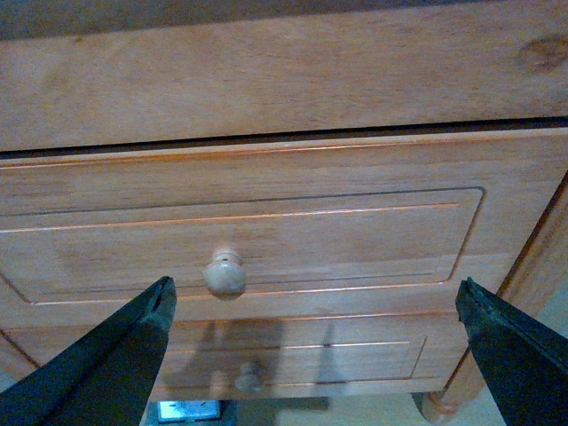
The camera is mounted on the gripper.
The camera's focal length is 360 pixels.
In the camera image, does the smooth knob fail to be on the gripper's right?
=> Yes.
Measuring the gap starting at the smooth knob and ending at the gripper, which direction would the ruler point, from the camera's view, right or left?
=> Right.
